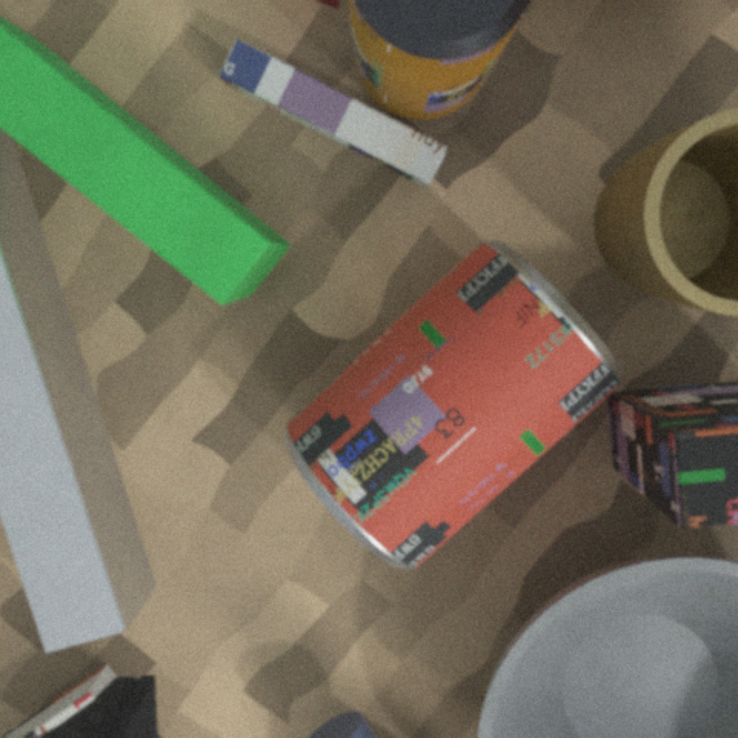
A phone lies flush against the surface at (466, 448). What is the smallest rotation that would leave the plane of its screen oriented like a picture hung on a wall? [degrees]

75

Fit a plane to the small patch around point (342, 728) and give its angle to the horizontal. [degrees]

90

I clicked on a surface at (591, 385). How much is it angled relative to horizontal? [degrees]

42

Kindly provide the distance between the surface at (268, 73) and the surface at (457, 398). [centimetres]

14.5

